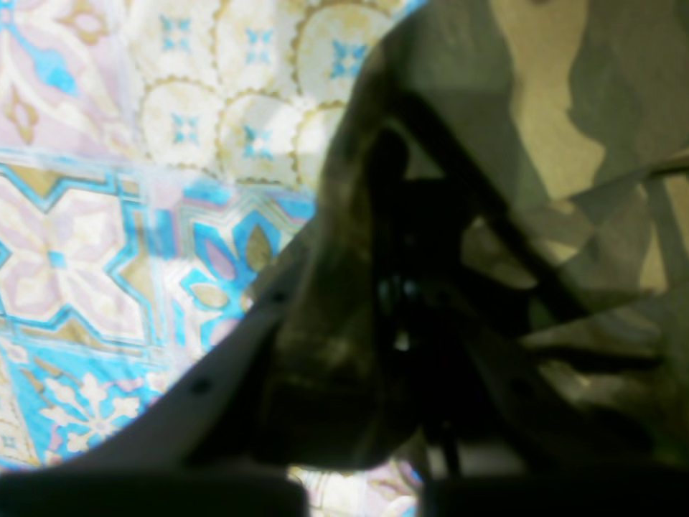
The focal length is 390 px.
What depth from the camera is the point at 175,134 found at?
13.3cm

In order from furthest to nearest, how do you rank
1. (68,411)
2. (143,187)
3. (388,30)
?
(68,411)
(143,187)
(388,30)

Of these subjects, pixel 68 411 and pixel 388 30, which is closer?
pixel 388 30

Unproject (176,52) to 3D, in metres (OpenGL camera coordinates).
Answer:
(-0.051, 0.063, -0.123)

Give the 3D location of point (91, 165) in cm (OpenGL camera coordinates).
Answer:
(-8.8, 3.2, -14.3)

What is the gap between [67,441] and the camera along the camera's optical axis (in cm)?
21.6

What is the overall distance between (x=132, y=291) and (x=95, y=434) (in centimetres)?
10.0

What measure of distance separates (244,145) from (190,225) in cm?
3.7

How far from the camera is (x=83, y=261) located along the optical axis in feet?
0.526

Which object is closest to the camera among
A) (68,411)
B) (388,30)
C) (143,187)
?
(388,30)

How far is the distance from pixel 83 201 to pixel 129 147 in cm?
3.0

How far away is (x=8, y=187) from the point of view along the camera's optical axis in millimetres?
152

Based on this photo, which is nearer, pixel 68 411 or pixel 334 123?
pixel 334 123

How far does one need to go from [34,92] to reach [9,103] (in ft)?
0.036

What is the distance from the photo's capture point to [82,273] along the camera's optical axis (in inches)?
6.41

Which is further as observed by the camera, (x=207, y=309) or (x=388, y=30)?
(x=207, y=309)

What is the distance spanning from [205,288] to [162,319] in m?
0.027

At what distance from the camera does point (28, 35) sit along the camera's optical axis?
0.129 meters

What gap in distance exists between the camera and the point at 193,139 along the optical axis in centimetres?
13.2

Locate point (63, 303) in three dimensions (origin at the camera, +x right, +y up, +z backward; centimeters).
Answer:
(-11.7, -1.9, -17.1)

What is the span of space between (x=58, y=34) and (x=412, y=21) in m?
0.110

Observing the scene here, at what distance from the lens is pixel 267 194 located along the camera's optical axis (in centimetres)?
13.4

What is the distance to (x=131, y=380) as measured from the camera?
185mm
